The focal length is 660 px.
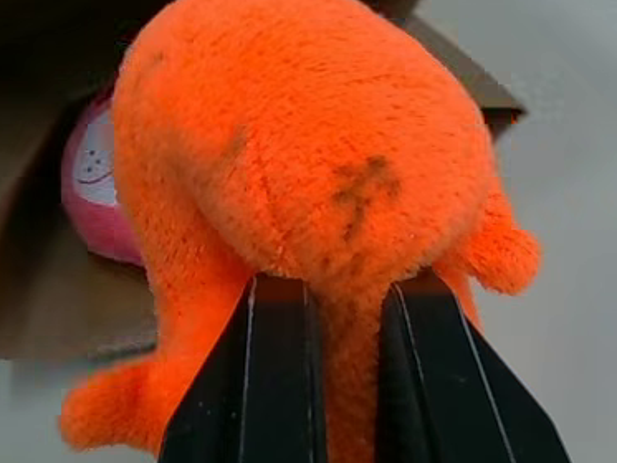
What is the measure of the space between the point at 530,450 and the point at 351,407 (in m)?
0.026

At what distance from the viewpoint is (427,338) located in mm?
74

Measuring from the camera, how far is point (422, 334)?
0.074 metres

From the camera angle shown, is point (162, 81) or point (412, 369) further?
point (162, 81)

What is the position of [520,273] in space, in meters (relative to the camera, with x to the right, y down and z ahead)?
(0.039, 0.008, 0.122)

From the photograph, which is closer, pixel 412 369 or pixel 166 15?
pixel 412 369

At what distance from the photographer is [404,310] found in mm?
79

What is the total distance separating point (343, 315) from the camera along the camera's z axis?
84 millimetres

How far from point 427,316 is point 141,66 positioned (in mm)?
61

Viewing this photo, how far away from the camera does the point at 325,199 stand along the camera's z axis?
0.279 feet

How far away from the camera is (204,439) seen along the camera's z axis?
6.5cm

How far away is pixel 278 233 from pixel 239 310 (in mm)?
12

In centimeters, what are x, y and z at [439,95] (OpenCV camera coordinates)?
(1.9, -2.0, 9.6)

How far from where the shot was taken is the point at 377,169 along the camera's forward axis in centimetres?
8.7

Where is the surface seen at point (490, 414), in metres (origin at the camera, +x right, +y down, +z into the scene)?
(0.018, 0.018, 0.067)

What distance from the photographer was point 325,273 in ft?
0.277

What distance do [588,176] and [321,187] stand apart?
195 millimetres

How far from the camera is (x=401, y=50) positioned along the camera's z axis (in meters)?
0.100

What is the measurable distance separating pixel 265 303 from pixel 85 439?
56mm
